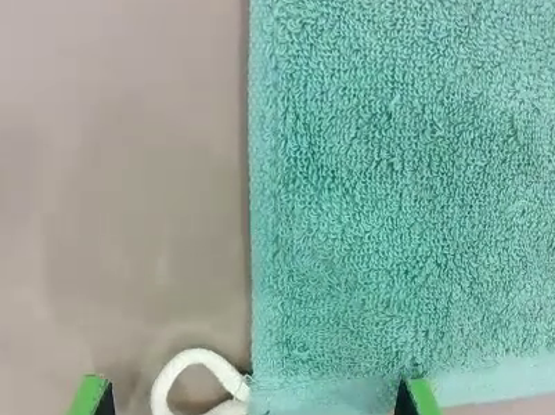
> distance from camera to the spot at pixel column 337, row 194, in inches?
5
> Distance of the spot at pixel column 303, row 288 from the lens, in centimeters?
13
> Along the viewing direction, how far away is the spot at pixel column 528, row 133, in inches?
5
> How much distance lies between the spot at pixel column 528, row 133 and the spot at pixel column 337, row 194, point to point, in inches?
2
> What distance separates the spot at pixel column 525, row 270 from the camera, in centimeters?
14
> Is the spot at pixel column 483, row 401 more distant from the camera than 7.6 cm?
yes
